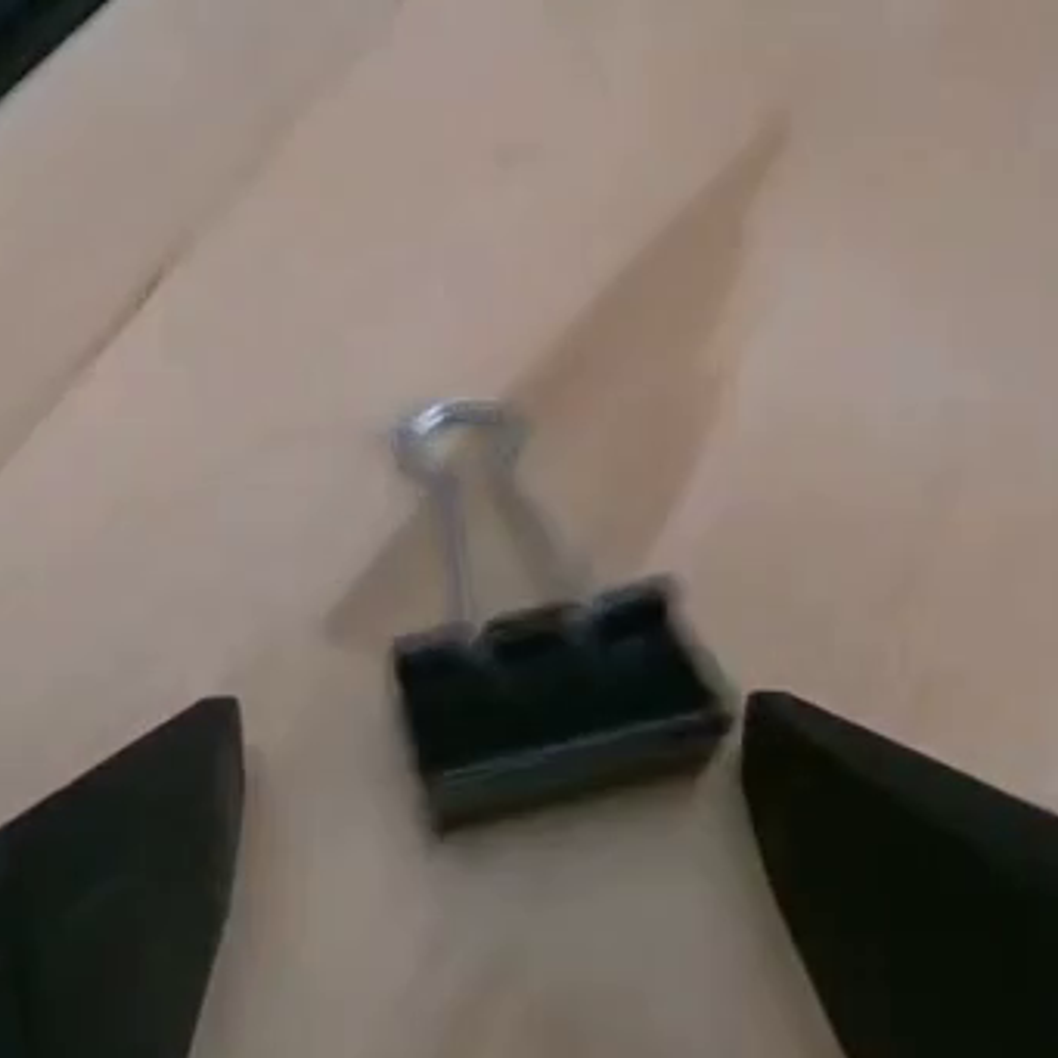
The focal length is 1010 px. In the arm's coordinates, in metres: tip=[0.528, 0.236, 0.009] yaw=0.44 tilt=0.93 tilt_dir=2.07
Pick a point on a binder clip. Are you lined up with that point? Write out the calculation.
Binder clip: pixel (556, 705)
Where the gripper would land if lowered straight down: (510, 731)
Error right in the picture ≈ 0.004 m
Error up in the picture ≈ 0.000 m
Picture right, in the arm's axes = (cos(yaw), sin(yaw)) = (cos(0.44), sin(0.44)) = (0.905, 0.426)
Picture up, in the arm's axes = (-sin(yaw), cos(yaw)) = (-0.426, 0.905)
Move = error right × picture right + error up × picture up = 0.004 × (0.905, 0.426) + 0.000 × (-0.426, 0.905) = (0.004, 0.002) m
Goal = tip + move = (0.528, 0.236) + (0.004, 0.002) = (0.532, 0.238) m
Length of the move = √(0.004² + 0.002²) = 0.004 m
Lined up (within 0.02 m)? 0.004 < 0.02, so yes
